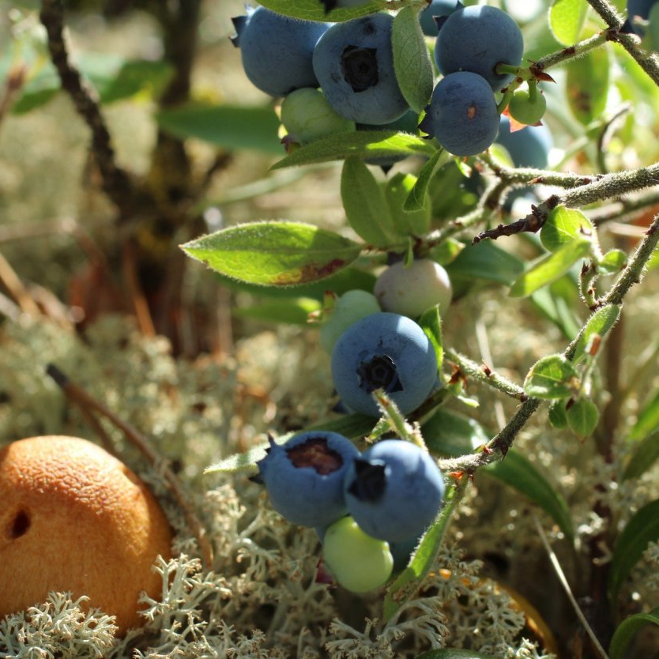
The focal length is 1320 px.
- width of the ripe blue blueberry @ 359,70 in scene: 10 millimetres
- the cluster of blueberries @ 389,469 est. width: 15 millimetres
- length of the cluster of blueberries @ 389,469: 30 millimetres
- lens-to-orange mushroom cap @ 38,532 distance: 138 millimetres
